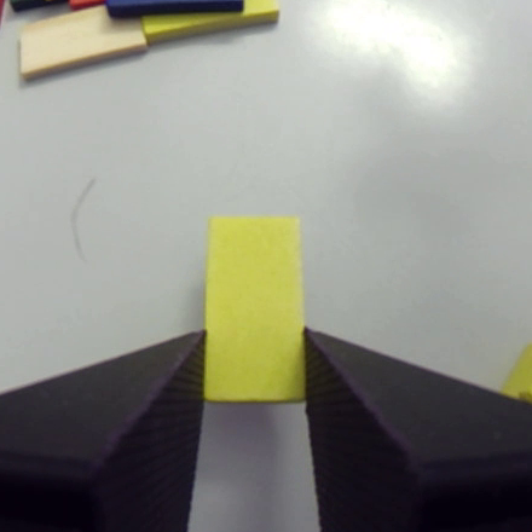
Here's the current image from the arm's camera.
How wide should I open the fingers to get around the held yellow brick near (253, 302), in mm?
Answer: 24 millimetres
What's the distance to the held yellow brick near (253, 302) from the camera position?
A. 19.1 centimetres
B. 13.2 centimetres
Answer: B
